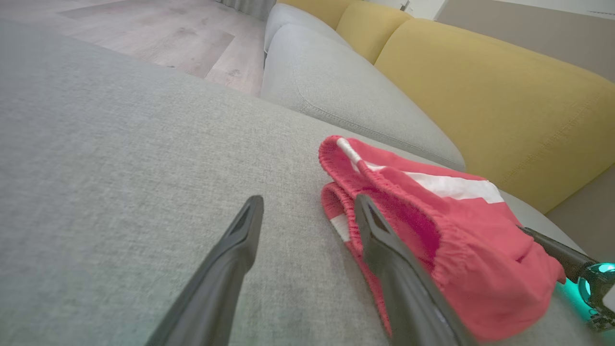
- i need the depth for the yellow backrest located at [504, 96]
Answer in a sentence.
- The camera is separated from the yellow backrest located at [504, 96] by 658 millimeters.
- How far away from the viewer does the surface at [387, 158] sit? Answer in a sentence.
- The z-distance from the camera to the surface at [387, 158] is 173 millimeters.
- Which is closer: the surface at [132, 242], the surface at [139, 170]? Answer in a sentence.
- Of the surface at [132, 242] and the surface at [139, 170], the lower depth value goes to the surface at [132, 242].
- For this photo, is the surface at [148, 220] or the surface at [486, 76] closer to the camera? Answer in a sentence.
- Of the surface at [148, 220] and the surface at [486, 76], the lower depth value goes to the surface at [148, 220].
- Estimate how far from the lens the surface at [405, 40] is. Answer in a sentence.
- The surface at [405, 40] appears at a camera distance of 1199 millimeters.
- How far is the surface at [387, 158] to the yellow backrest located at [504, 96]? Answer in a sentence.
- Measured point to point, the surface at [387, 158] and the yellow backrest located at [504, 96] are 741 millimeters apart.
